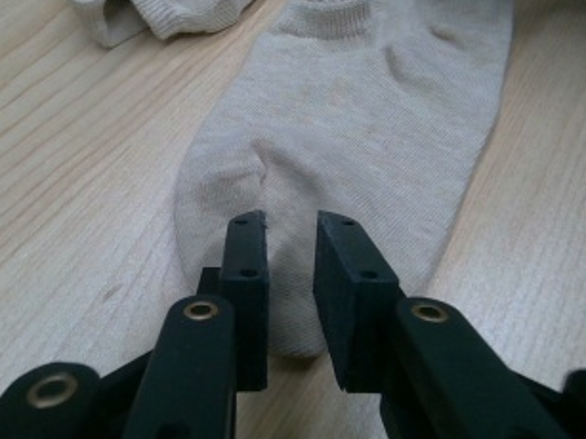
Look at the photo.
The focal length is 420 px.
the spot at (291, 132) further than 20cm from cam no
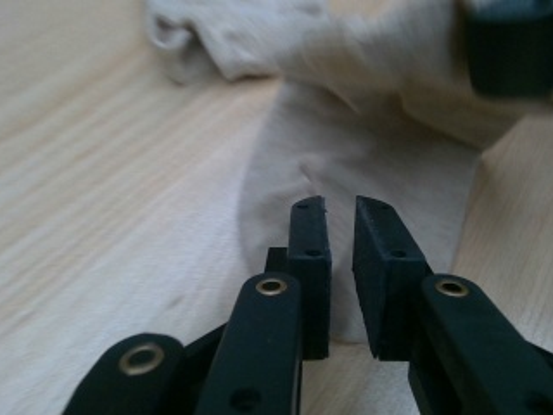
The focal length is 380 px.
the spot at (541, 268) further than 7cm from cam yes
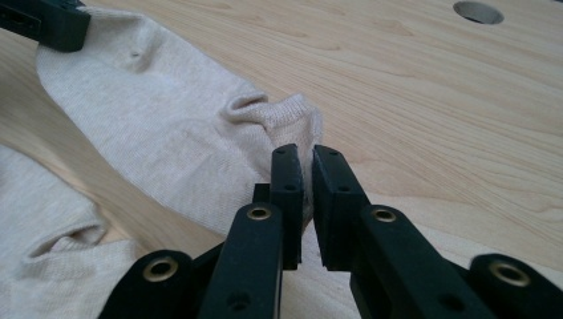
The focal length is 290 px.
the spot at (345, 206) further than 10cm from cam no
